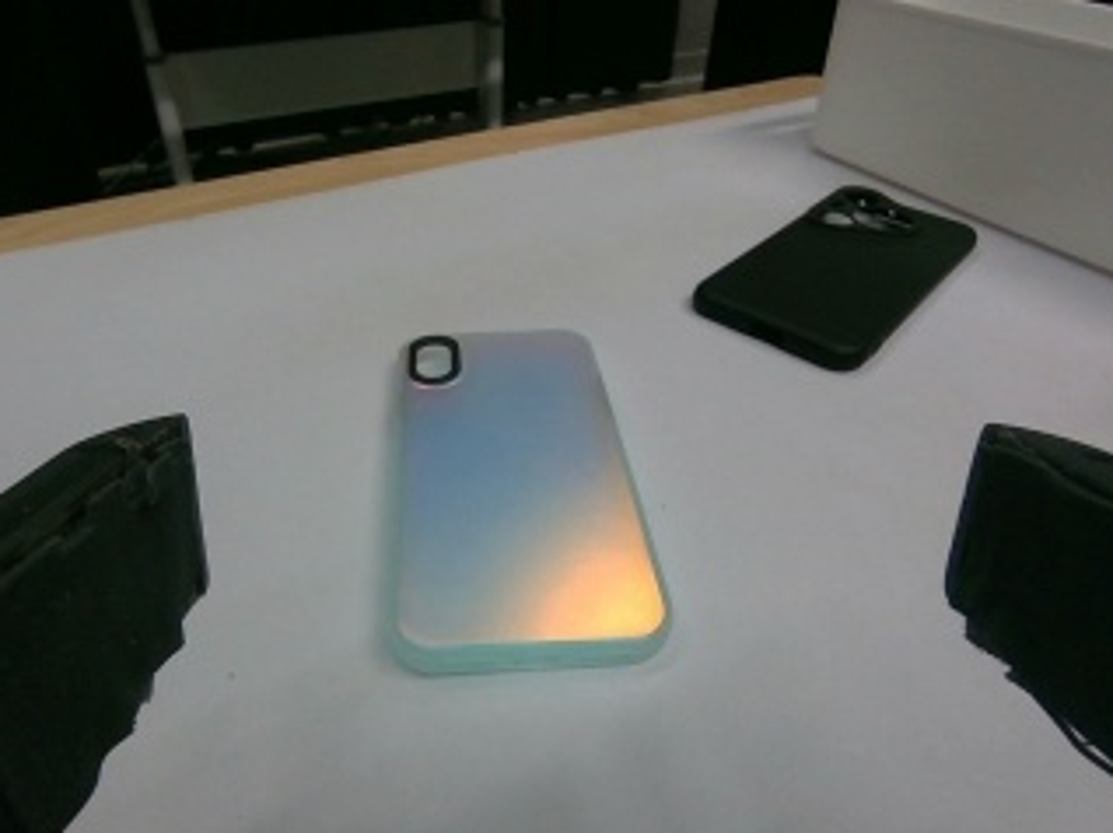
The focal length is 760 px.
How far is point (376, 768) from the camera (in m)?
0.174
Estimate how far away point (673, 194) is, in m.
0.434
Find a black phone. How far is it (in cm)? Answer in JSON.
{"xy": [827, 288], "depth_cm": 33.3}
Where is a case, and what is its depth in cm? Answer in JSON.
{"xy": [526, 586], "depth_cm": 20.4}
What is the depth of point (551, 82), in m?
2.439
